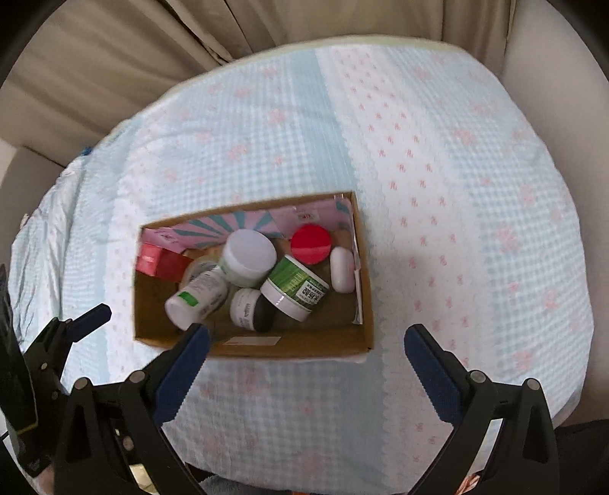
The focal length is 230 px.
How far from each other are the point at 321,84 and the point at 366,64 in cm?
12.6

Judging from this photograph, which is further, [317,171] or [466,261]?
[317,171]

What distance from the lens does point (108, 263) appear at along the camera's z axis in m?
0.401

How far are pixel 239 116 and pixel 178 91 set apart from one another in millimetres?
343

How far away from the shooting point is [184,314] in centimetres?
23.7

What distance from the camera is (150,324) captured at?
0.897ft

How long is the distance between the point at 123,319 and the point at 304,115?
0.536m

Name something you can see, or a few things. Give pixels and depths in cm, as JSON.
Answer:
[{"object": "white bottle", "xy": [198, 293], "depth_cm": 25.8}, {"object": "open cardboard box", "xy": [305, 348], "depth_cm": 21.3}, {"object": "white oval case", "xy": [341, 269], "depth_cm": 26.8}, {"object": "green-labelled jar", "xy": [295, 288], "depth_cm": 24.6}]

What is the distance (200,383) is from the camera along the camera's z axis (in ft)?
0.994

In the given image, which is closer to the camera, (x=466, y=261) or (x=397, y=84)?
(x=466, y=261)

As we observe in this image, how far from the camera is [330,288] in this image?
11.56 inches

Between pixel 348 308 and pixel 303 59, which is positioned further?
pixel 303 59

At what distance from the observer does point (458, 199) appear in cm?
28.1

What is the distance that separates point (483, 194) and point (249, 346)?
15.31 inches

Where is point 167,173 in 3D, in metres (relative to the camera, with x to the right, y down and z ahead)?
(-0.292, -0.182, 0.411)

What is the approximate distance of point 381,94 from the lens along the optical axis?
13.55 inches

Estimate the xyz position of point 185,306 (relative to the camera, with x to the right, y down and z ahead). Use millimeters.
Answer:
(-138, 54, 240)

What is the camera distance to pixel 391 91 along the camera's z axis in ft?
1.120
